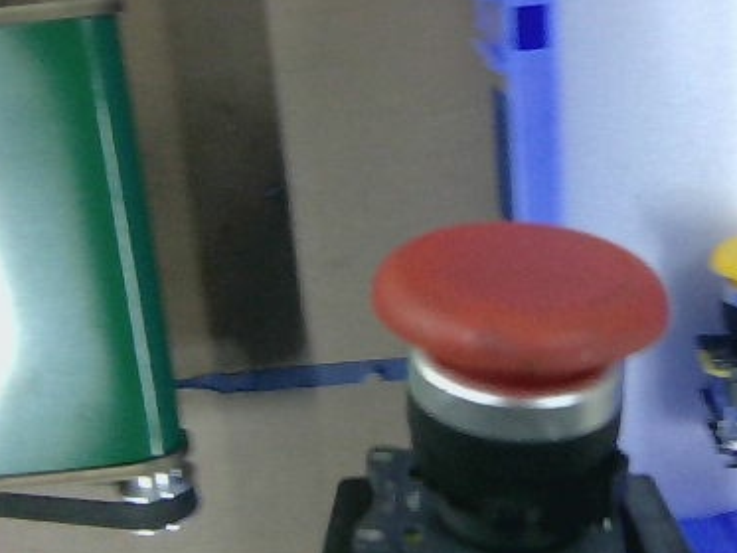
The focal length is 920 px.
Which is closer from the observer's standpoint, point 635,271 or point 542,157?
point 635,271

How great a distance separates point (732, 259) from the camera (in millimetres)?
316

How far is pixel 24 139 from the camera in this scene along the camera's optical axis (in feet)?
0.967

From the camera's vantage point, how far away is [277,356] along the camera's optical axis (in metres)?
0.388

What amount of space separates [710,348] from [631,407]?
0.138 ft

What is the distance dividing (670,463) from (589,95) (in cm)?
14.9

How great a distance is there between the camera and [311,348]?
1.267 ft

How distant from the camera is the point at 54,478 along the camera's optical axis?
32.9cm

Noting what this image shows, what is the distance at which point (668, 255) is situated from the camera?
33.5cm

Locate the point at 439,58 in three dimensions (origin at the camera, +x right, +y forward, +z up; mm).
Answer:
(27, 346, 84)

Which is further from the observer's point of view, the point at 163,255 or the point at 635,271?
the point at 163,255

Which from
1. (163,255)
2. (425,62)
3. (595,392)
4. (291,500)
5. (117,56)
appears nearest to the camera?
(595,392)

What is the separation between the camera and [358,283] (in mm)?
376

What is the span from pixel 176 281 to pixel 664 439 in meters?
0.204

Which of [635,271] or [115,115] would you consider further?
[115,115]

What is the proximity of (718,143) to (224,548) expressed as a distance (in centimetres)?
26.9

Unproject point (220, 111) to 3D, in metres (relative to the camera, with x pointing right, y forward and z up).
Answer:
(-0.058, 0.357, 0.064)

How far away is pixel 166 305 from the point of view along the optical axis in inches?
15.11

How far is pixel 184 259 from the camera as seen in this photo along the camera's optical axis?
0.377 metres

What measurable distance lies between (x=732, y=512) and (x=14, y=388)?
27.3cm

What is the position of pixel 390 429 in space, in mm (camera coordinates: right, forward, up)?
(9, 396, -64)

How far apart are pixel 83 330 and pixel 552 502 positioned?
0.218m

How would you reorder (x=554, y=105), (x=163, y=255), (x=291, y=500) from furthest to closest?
(x=291, y=500) > (x=163, y=255) > (x=554, y=105)
